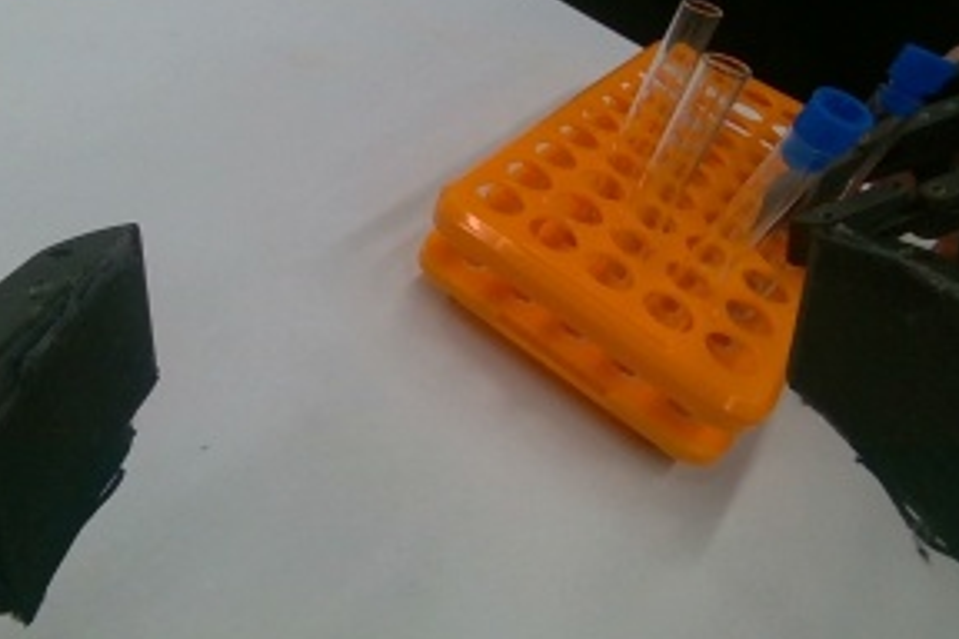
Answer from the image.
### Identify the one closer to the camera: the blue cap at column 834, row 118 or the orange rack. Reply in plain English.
Comparing the blue cap at column 834, row 118 with the orange rack, the nearer to the camera is the blue cap.

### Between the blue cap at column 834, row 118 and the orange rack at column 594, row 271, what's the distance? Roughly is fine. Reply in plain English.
A string stretched from the blue cap at column 834, row 118 to the orange rack at column 594, row 271 would measure 9cm.

